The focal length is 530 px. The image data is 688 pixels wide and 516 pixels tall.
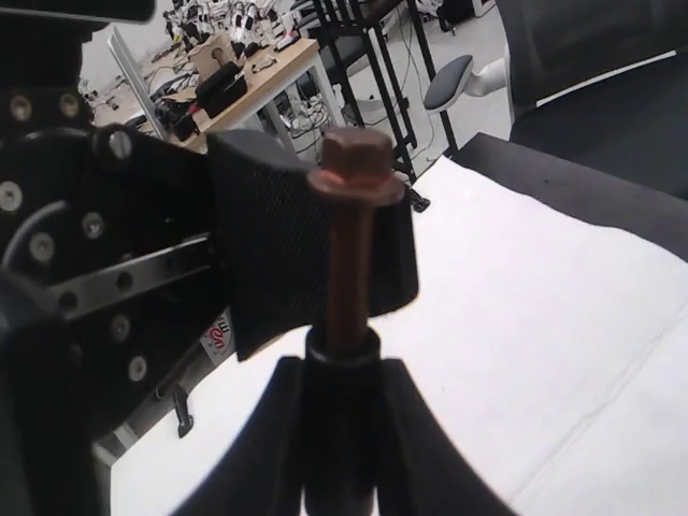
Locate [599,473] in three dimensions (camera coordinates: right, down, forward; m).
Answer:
(0.154, 0.150, 0.335)

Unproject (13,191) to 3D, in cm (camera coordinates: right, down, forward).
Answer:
(-8.1, -1.0, 12.9)

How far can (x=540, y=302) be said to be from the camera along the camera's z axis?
45.7 cm

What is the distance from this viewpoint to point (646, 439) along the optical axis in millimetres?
336

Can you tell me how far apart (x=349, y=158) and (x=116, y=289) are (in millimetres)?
87

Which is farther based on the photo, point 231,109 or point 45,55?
point 231,109

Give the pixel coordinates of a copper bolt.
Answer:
(346, 247)

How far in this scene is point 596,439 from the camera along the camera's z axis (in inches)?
13.84

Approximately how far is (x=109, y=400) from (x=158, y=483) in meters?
0.439

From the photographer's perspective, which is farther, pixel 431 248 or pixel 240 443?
pixel 431 248

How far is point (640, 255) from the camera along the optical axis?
444 millimetres

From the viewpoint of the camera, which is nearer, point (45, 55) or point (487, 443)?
point (45, 55)

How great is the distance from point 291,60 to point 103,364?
49.07 inches

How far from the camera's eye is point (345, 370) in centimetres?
9.9

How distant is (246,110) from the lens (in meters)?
1.256

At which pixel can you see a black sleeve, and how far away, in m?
(343,360), 0.099 m

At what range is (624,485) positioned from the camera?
0.323 meters

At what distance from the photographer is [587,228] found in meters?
0.494

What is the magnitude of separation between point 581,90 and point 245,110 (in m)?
0.723
